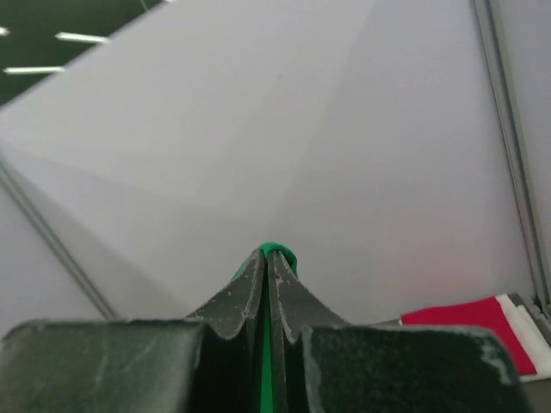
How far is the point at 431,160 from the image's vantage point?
737 mm

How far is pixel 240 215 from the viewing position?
0.877 metres

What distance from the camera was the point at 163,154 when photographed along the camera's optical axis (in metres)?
0.845

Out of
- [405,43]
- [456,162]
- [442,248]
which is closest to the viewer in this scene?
[405,43]

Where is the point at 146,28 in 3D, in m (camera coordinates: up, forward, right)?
(0.394, 0.728, -0.280)

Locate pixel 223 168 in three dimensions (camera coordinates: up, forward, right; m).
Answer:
(0.101, 0.830, -0.128)

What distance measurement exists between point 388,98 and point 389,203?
0.784 ft

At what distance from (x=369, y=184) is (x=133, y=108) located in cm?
59.2

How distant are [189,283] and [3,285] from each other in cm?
47.7

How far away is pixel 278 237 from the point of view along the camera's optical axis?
2.900 ft

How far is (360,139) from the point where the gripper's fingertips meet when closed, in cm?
65.0

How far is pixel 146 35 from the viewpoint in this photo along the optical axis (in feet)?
2.408

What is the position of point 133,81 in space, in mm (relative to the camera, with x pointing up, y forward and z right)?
(300, 782, -331)

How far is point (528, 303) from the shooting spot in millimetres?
807

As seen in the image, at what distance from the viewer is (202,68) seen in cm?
74.2

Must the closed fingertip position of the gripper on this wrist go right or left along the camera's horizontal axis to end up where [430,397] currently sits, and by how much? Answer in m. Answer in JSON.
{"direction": "right", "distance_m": 0.017}

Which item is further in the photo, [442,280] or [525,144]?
[442,280]

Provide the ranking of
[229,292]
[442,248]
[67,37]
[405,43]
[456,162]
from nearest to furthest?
[229,292] < [405,43] < [456,162] < [442,248] < [67,37]

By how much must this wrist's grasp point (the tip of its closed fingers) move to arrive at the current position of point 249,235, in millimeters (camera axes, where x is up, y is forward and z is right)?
(-48, 747, -66)

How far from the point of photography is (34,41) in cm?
224.7

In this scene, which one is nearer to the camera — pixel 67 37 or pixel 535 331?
pixel 535 331

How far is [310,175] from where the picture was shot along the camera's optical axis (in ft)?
2.622

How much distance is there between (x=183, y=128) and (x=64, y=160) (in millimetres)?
373

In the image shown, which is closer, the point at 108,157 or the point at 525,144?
the point at 525,144

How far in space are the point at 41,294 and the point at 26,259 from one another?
0.109 m

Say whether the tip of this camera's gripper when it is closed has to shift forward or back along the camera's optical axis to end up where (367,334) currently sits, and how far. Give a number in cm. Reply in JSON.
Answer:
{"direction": "back", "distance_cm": 11.6}

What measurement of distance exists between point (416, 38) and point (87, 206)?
0.925 metres
